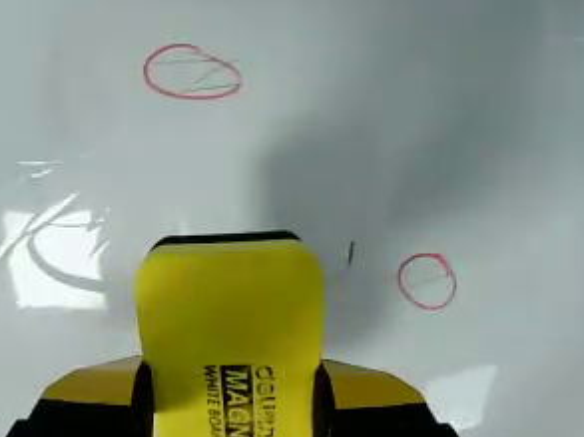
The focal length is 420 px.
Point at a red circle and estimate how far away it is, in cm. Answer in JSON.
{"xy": [208, 58], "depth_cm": 18.1}
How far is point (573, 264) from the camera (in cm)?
19.3
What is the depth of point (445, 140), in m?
0.184
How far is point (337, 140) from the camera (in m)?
0.185
